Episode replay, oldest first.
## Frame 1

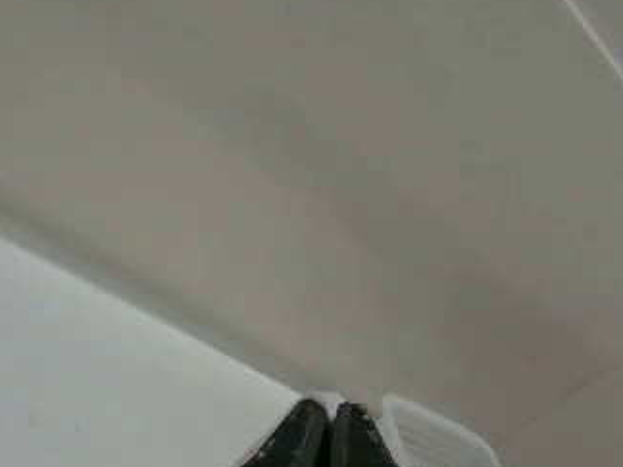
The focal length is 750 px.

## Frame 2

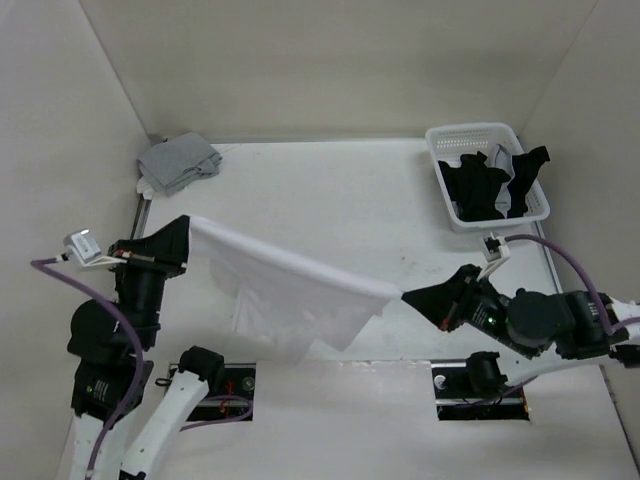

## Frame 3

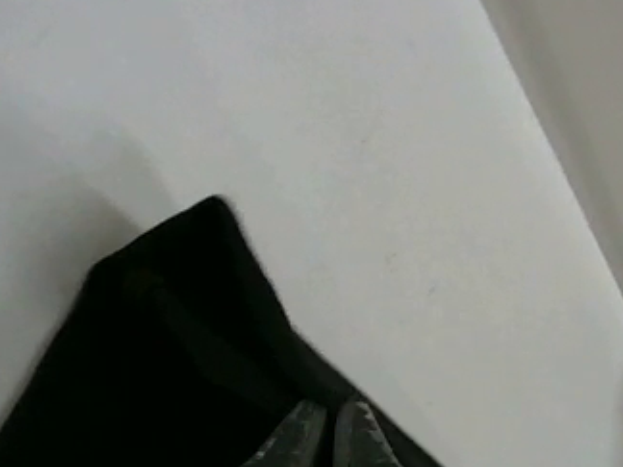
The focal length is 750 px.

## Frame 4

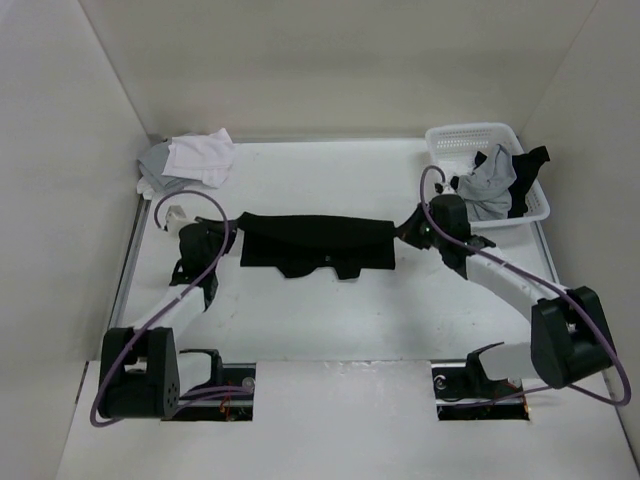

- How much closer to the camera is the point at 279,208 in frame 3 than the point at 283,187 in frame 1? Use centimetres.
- 50.1cm
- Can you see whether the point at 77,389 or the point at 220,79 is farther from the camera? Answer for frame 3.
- the point at 220,79
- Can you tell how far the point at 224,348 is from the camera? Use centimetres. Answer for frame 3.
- 27.0cm
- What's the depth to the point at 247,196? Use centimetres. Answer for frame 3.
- 30.5cm
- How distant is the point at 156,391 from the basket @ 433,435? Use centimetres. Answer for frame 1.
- 40.0cm
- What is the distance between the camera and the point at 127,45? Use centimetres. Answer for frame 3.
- 26.9cm
